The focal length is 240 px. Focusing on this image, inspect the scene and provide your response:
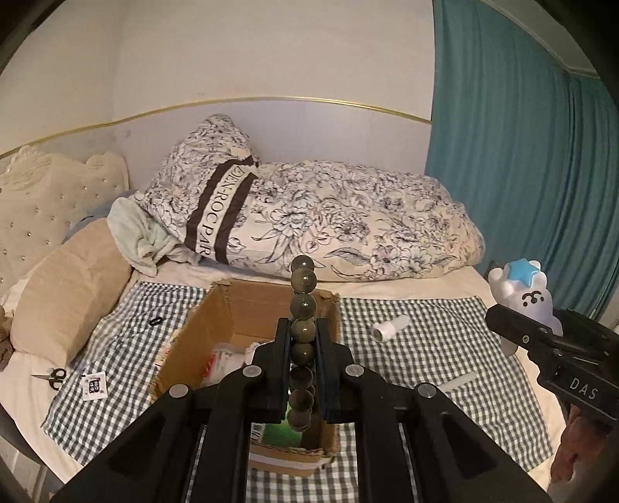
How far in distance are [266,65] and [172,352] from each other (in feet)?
4.53

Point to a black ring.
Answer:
(155, 321)

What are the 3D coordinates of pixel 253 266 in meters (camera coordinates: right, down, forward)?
(-0.125, 0.002, 0.640)

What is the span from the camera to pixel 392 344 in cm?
49.6

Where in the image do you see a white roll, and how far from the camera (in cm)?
(389,328), 49.2 cm

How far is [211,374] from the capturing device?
34.6cm

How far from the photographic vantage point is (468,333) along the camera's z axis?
0.49 metres

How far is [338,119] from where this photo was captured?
1.10m

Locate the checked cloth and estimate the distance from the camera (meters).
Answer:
[445, 348], 0.473 meters

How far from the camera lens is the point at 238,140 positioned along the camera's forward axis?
853 mm

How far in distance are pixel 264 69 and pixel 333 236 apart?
42.47 inches

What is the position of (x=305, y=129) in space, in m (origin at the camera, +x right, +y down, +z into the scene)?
(0.030, -0.734, 1.140)

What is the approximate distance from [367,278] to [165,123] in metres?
1.46

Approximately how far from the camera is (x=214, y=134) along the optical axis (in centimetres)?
83.6

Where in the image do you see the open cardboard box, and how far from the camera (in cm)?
(217,329), 42.3 cm

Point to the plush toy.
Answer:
(522, 298)

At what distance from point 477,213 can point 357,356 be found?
152.4cm

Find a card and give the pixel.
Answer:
[94, 385]

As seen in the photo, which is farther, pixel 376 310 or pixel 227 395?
pixel 376 310

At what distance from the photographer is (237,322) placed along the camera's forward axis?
18.91 inches

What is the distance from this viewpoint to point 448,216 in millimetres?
766

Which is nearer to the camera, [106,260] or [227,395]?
[227,395]

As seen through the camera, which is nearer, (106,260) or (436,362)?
(436,362)
